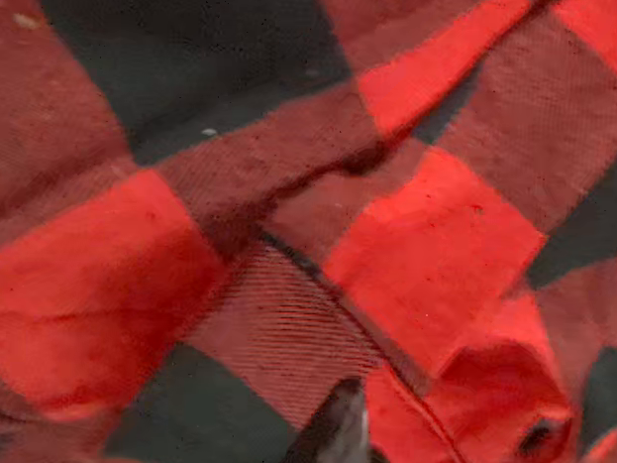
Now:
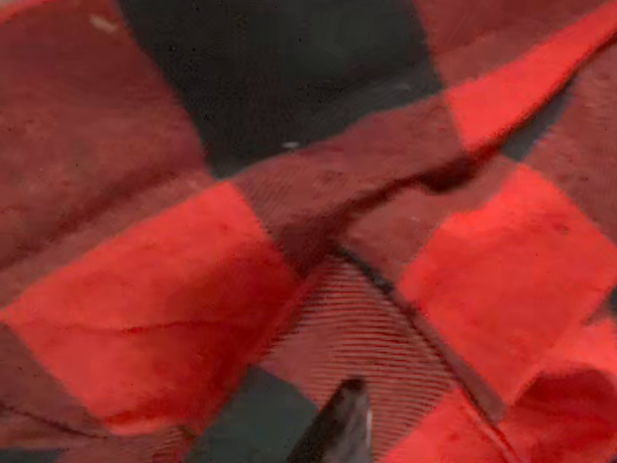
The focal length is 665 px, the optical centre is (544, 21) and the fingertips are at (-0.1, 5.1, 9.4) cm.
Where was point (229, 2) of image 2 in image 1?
[144, 0]
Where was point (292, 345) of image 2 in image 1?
[220, 326]
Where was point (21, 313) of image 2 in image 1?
out of view
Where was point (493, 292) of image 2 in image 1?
[415, 272]
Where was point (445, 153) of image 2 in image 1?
[360, 138]
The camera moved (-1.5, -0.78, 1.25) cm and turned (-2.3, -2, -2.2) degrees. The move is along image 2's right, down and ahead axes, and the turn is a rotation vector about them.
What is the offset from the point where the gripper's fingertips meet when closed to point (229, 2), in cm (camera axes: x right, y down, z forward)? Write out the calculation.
Match in image 1: (144, 0)
Lens distortion: small
Corrected for the turn = (144, 0) rotated by (2.3, 2, 2.2) degrees = (176, -41)
Shift in x = 176 - 229 = -53 px
Pixels from centre = 176 - 544 = -368 px
Depth = (focal length × move right - pixels from centre × move ahead) / shift = (665 × (-1.5) - (-368) × 1.25) / (-53) = (-997.5 - (-460)) / (-53) = -537.5 / (-53) = 10.1 cm
Right of the camera = (x - centre x) × depth / focal length = (229 - 544) × 10.1 / 665 = -4.8 cm
Down from the camera = (y - centre y) × depth / focal length = (2 - 21) × 10.1 / 665 = -0.3 cm
From the fingertips = (right, down, depth) - fingertips = (-4.8, -0.3, 10.1) - (-0.1, 5.1, 9.4) = (-4.7, -5.4, 0.7) cm
Would the fingertips close on that exact spot? no
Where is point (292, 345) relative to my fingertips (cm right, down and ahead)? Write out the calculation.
Match in image 1: (220, 326)
Lens distortion: small
Corrected for the turn = (220, 326) rotated by (2.3, 2, 2.2) degrees = (243, 278)
Shift in y = 278 - 345 = -67 px
Pixels from centre = 278 - 21 = 257 px
Depth = (focal length × move down - pixels from centre × move ahead) / shift = (665 × (-0.78) - 257 × 1.25) / (-67) = (-518.7 - 321.25) / (-67) = -839.95 / (-67) = 12.5 cm
Right of the camera ≈ -4.7 cm
Down from the camera ≈ 5.7 cm
From the fingertips = (right, down, depth) - fingertips = (-4.7, 5.7, 12.5) - (-0.1, 5.1, 9.4) = (-4.6, 0.6, 3.1) cm
Would the fingertips close on that exact spot? no
